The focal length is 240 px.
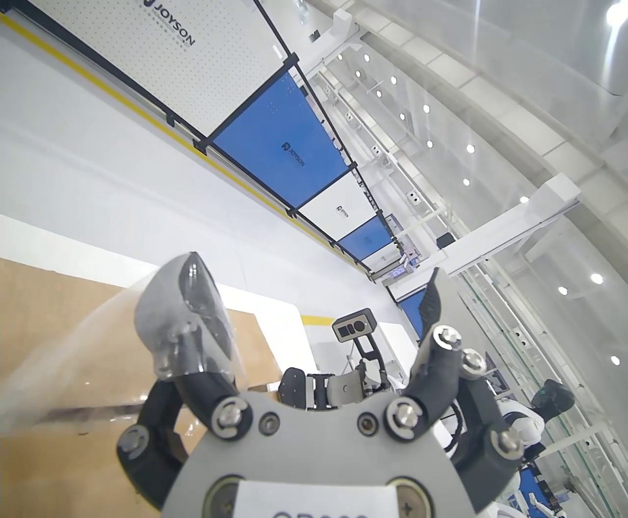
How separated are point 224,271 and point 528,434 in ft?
6.854

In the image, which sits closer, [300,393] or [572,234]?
[300,393]

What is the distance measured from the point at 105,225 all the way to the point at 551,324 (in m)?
9.771

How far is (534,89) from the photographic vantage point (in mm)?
5210

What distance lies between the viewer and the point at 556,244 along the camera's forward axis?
20.282 ft

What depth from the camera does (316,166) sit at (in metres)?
2.814

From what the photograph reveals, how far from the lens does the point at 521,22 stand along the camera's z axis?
4478mm

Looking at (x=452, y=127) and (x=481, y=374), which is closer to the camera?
(x=481, y=374)

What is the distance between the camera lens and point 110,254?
390 millimetres

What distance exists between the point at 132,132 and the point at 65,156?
59.1 centimetres

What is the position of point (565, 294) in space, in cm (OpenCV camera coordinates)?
(717.2, 104.1, 633.8)

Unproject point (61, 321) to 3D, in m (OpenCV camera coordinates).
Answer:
(-0.206, 0.050, 0.173)

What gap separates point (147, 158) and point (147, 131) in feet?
1.018

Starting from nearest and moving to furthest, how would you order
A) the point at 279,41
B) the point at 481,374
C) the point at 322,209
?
the point at 481,374, the point at 279,41, the point at 322,209

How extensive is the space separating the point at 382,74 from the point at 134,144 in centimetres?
888.3

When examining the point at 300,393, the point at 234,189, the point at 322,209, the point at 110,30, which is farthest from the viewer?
the point at 322,209

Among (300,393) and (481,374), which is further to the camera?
(300,393)

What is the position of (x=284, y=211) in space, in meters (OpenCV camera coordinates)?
(-0.472, -0.651, 3.208)

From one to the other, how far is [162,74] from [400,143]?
303.55 inches

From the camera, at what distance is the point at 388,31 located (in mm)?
7037

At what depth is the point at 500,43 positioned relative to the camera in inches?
203.40

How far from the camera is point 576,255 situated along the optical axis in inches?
224.73

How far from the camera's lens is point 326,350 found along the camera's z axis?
7.186 ft
